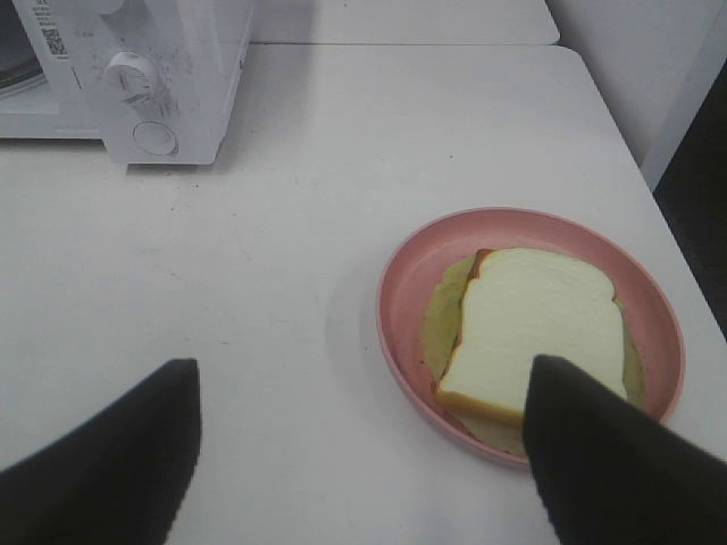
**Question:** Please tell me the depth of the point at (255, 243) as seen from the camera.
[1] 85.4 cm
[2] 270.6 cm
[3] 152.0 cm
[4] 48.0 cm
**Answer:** 4

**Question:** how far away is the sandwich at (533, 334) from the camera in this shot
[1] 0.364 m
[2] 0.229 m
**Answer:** 1

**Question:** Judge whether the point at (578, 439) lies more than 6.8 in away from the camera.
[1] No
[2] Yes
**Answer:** 1

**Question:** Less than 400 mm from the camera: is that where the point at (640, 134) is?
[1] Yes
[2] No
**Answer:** 2

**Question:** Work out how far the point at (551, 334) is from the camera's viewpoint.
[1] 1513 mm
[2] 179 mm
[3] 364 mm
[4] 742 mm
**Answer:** 3

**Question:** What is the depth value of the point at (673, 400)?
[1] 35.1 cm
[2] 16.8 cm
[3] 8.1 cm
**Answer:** 1

